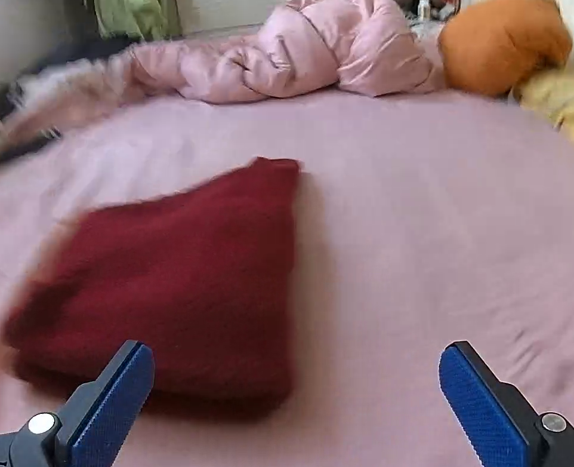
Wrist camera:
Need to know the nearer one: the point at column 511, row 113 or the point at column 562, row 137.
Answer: The point at column 562, row 137.
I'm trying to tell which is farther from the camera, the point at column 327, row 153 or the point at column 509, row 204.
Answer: The point at column 327, row 153.
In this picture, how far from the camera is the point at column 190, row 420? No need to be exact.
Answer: 25 cm.
